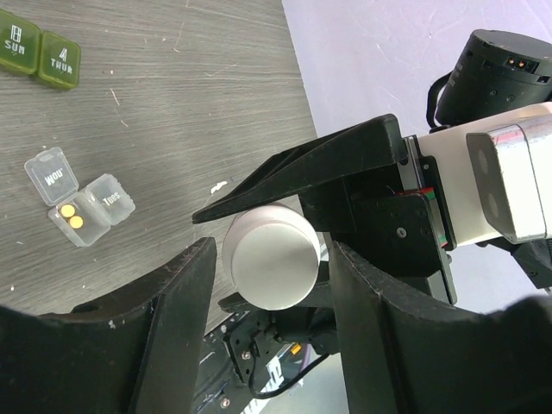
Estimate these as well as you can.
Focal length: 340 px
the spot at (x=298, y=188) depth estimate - 17.7 centimeters
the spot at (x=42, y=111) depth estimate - 27.5 centimeters
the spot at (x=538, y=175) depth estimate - 11.2 centimeters
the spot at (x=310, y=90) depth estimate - 64.7 centimeters
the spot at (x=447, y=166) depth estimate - 16.1 centimeters
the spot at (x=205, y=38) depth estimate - 43.3 centimeters
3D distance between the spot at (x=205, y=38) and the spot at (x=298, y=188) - 34.6 centimeters
